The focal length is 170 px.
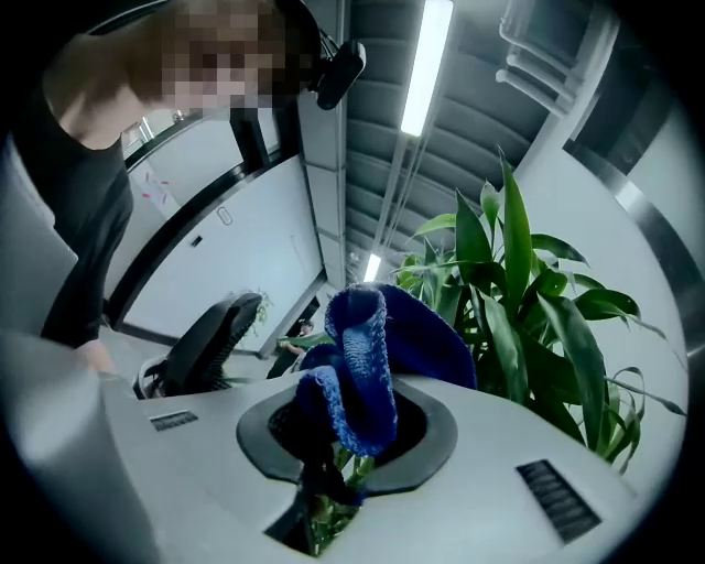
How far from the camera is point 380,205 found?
2430 mm

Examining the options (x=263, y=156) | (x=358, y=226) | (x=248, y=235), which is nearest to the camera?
(x=263, y=156)

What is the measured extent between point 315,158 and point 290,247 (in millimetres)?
1938

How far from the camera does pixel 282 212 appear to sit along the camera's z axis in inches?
106.57

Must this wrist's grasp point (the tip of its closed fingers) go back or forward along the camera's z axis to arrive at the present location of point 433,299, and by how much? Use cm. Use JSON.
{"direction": "forward", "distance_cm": 12.6}

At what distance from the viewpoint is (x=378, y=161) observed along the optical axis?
6.056ft

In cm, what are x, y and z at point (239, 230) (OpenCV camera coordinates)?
(-167.4, -73.2, 211.4)

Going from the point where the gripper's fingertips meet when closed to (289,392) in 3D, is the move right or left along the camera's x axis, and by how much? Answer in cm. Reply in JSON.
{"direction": "left", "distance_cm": 2.4}

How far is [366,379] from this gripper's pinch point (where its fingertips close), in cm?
4.4

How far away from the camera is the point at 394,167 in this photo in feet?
5.754

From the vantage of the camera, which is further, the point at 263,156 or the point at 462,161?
the point at 263,156

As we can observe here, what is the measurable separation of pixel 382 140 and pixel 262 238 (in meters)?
2.329

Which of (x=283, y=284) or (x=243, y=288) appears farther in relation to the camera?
(x=283, y=284)

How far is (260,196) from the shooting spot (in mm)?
2140

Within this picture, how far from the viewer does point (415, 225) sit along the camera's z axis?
7.742ft

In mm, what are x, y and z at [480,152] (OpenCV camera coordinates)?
(1238, -1254, 1152)

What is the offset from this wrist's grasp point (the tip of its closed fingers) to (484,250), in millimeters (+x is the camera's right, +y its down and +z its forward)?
(208, -100, 111)

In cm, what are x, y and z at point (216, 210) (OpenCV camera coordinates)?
(-172.3, -87.6, 165.4)

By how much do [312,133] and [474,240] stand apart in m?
2.259

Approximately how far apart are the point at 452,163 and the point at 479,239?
6.175ft

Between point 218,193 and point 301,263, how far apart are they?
101.20 inches

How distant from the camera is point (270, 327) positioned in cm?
404.9

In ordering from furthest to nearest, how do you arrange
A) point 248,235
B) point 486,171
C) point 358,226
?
point 358,226 → point 248,235 → point 486,171

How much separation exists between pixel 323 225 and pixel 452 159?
7.598 feet

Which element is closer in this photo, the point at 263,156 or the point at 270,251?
the point at 263,156

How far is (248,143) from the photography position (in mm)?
1611

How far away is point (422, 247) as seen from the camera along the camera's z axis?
8.606 feet
